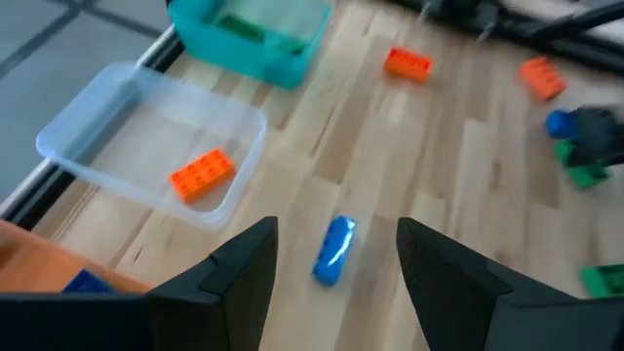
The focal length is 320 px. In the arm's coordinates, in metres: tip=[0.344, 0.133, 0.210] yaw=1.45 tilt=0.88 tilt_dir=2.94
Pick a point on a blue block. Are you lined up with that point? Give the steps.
Blue block: at (341, 230)
Where the gripper would land if lowered straight down: (304, 316)
Gap right in the image ~ 0.034 m
Gap up in the image ~ 0.076 m
Image right, in the arm's axes = (cos(yaw), sin(yaw)) = (cos(1.45), sin(1.45)) = (0.121, 0.993)
Image up, in the arm's axes = (-sin(yaw), cos(yaw)) = (-0.993, 0.121)
Move = gap right * image right + gap up * image up = 0.034 * (0.121, 0.993) + 0.076 * (-0.993, 0.121) = (-0.071, 0.043) m
Goal = tip + move = (0.344, 0.133) + (-0.071, 0.043) = (0.273, 0.176) m
Length of the move = sqrt((-0.071)**2 + 0.043**2) = 0.083 m
Lined up (within 0.02 m)? 0.083 >= 0.02, so no
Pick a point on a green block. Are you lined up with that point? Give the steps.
Green block: at (588, 175)
Where the gripper would land if lowered straight down: (304, 316)
Gap right in the image ~ 0.358 m
Gap up in the image ~ 0.164 m
Image right, in the arm's axes = (cos(yaw), sin(yaw)) = (cos(1.45), sin(1.45)) = (0.121, 0.993)
Image up, in the arm's axes = (-sin(yaw), cos(yaw)) = (-0.993, 0.121)
Move = gap right * image right + gap up * image up = 0.358 * (0.121, 0.993) + 0.164 * (-0.993, 0.121) = (-0.120, 0.375) m
Goal = tip + move = (0.344, 0.133) + (-0.120, 0.375) = (0.224, 0.508) m
Length of the move = sqrt((-0.120)**2 + 0.375**2) = 0.394 m
Lined up (within 0.02 m)? 0.394 >= 0.02, so no
